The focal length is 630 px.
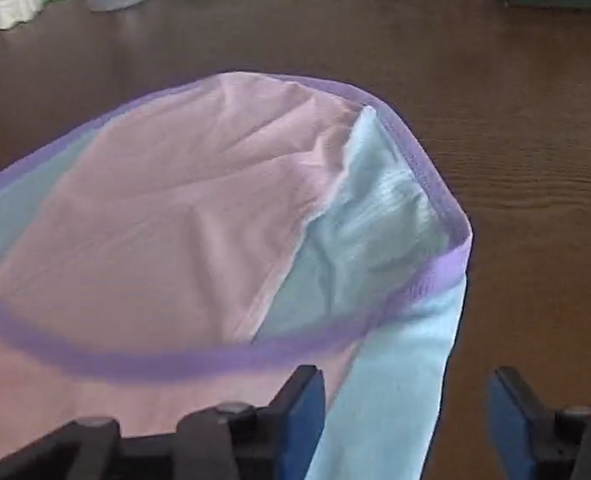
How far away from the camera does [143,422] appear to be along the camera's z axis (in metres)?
0.220

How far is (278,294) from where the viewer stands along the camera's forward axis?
254mm

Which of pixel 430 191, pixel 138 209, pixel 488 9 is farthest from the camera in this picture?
pixel 488 9

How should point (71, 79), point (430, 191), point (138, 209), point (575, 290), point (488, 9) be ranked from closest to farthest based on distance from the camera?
point (575, 290), point (430, 191), point (138, 209), point (488, 9), point (71, 79)

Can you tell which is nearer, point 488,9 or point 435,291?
point 435,291

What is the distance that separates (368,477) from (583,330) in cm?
9.4

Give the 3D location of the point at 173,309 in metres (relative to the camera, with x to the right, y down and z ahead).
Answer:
(-0.051, 0.029, 0.263)

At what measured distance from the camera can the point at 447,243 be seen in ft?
0.829

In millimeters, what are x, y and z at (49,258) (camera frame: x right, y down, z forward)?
(-125, 9, 307)

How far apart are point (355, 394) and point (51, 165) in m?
0.256

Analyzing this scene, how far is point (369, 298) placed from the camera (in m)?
0.241

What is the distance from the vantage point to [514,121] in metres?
0.310

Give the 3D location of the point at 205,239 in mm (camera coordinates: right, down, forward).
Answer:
(-41, 0, 291)

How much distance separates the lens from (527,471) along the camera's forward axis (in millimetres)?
86

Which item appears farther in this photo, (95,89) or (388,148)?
(95,89)

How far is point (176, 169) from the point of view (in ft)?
1.110

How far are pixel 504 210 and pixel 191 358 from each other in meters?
0.143

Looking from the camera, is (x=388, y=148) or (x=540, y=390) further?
(x=388, y=148)

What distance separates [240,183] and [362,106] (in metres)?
0.082

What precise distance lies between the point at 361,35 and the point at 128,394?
0.952 ft

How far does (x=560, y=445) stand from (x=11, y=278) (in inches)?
11.08

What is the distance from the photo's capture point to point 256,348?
0.777ft

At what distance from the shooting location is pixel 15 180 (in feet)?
1.222
